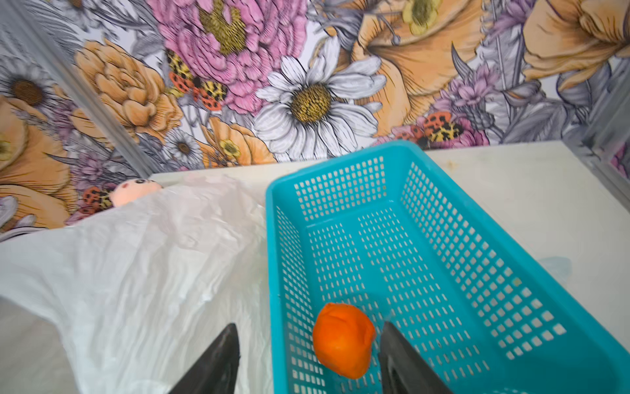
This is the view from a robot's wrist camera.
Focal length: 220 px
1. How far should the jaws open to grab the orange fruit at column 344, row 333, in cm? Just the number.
6.5
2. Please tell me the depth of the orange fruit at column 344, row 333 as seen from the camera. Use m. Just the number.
0.238
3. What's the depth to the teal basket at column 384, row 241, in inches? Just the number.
15.0
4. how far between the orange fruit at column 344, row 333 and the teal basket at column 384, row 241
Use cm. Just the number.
18.3
